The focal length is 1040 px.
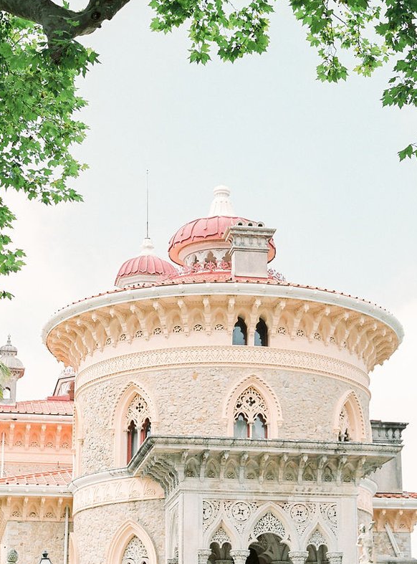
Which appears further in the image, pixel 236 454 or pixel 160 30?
pixel 236 454

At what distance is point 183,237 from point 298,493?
46.1 feet

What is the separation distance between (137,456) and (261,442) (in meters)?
3.74

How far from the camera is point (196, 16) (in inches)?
513

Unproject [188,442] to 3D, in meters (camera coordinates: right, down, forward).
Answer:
(-0.50, 4.06, 26.34)

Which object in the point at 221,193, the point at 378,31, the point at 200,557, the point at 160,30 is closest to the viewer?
the point at 378,31

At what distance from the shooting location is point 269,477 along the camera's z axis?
27.4 metres

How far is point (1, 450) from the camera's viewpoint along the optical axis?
42.4 metres

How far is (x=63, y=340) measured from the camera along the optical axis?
33.4m

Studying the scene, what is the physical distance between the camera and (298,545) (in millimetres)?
26971

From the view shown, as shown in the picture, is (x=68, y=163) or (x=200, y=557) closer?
(x=68, y=163)

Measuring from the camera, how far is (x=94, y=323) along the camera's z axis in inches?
1246

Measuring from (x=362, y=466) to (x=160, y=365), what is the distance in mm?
6481

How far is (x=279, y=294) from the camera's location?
2965cm

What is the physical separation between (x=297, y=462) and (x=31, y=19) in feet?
62.2

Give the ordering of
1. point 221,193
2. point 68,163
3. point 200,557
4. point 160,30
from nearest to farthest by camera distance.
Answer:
point 160,30
point 68,163
point 200,557
point 221,193

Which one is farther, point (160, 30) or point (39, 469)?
point (39, 469)

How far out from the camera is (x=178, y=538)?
27077mm

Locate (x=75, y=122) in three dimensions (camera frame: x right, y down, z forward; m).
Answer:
(-2.05, -2.45, 16.01)

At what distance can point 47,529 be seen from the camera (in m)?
34.5

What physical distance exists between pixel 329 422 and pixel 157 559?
6.29 m

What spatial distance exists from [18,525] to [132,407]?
6.93 meters

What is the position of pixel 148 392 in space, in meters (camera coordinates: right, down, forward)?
(-1.73, 3.20, 30.22)
